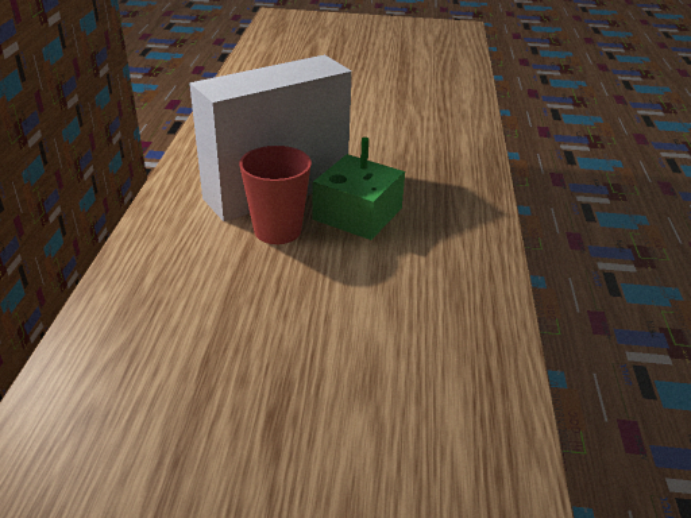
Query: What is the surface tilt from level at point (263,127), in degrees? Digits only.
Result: 90
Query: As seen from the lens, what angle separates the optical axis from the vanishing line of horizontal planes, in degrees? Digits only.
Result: 37
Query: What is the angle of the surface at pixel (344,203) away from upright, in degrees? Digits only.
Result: 0
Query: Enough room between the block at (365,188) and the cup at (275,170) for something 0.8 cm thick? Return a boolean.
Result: true
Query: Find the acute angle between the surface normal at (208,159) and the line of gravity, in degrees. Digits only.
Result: 90
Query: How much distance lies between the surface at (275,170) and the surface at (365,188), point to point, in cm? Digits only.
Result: 11.3
